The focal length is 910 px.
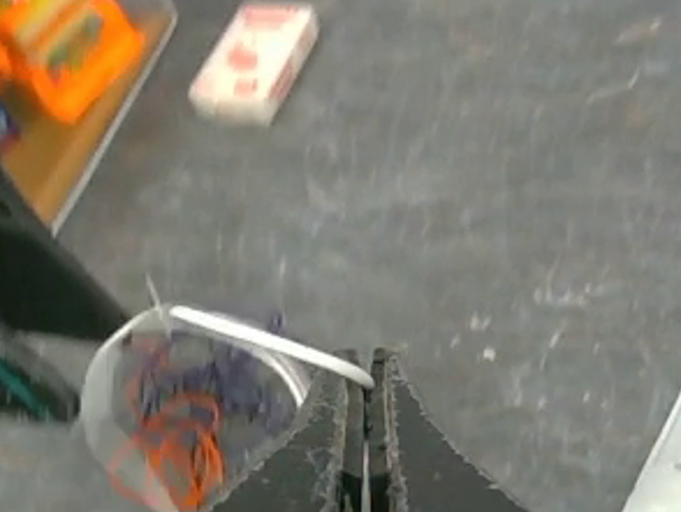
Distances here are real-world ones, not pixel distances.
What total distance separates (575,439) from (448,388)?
0.081 meters

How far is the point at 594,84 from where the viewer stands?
65.3 centimetres

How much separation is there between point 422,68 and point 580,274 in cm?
23.5

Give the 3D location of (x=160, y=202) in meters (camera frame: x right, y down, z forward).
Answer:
(-0.136, -0.040, 0.696)

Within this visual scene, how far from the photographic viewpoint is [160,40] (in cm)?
81.4

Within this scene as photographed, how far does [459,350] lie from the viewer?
551 millimetres

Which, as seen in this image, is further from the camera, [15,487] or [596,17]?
[596,17]

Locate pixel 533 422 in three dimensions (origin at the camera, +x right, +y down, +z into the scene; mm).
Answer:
(110, 95, 510)

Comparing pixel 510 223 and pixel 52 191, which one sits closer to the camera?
pixel 510 223

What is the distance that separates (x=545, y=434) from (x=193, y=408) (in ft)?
0.716

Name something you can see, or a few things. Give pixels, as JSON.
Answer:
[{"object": "white cable", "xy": [258, 339]}]

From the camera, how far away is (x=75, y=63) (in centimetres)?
76.1

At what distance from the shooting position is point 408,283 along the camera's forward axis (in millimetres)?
591

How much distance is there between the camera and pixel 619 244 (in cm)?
56.6

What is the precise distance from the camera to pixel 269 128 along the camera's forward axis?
0.713m

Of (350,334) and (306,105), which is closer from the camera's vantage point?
(350,334)

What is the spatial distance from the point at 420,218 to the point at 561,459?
200mm

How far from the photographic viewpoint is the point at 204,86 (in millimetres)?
720
